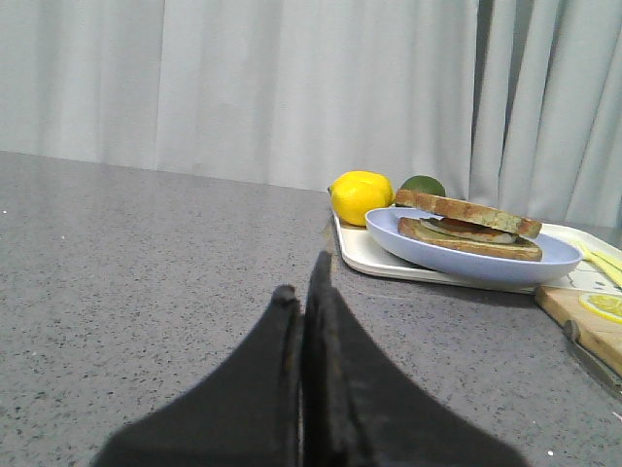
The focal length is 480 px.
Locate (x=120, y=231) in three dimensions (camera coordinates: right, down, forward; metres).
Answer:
(-0.198, 0.020, 0.494)

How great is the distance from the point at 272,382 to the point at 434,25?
758 mm

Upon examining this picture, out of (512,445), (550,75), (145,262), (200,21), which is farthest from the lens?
(550,75)

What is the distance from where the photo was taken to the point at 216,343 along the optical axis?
0.316 m

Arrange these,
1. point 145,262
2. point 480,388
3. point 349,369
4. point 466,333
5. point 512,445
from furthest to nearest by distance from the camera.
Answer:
1. point 145,262
2. point 466,333
3. point 480,388
4. point 512,445
5. point 349,369

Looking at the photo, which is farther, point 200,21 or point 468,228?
point 200,21

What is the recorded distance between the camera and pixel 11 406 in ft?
0.779

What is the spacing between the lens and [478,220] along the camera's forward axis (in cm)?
48.7

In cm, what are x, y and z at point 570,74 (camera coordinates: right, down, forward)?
(41.4, -22.0, 76.9)

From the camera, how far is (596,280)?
0.538m

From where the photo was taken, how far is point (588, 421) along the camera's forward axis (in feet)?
0.947

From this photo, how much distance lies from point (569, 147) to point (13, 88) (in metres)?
0.896

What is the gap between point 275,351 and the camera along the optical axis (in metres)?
0.081

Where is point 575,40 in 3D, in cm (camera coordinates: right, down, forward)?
(41.4, -26.9, 75.4)

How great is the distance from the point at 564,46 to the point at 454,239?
1.541ft

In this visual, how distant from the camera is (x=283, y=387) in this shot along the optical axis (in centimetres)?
7.1

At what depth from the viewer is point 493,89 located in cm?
76.3

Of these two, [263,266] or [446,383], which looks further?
[263,266]

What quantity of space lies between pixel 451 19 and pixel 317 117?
9.84 inches

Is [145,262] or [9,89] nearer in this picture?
[145,262]

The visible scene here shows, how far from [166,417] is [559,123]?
0.862m

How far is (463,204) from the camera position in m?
0.482

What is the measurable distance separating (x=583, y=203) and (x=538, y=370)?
59.7 cm
